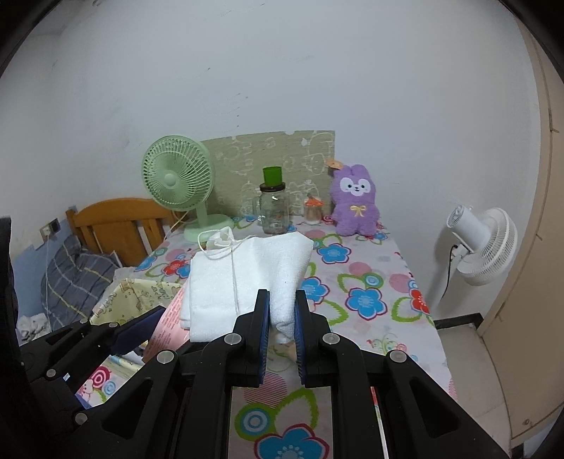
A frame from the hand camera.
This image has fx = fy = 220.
Report the point-to-point distance between the green fan @ 176,180 and the purple plush rabbit @ 354,205. (in cm) Answer in JSON.

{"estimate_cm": 47.7}

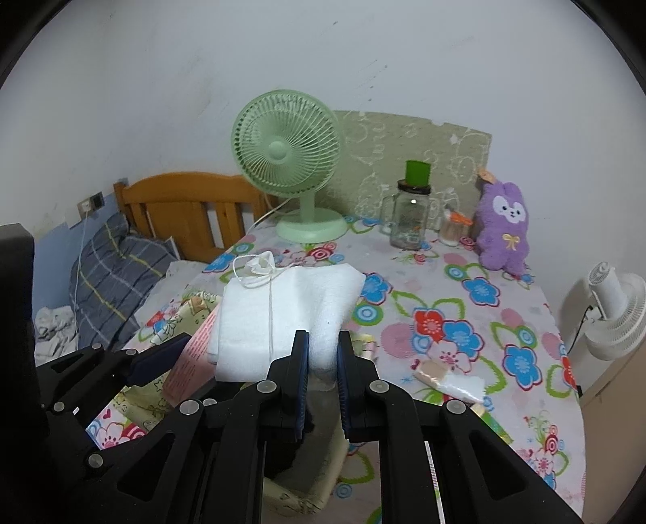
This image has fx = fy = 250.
Report the point-to-point distance between the small cup @ 451,229 and the purple plush rabbit @ 503,225. (in cm) Answer in JSON.

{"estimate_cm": 12.7}

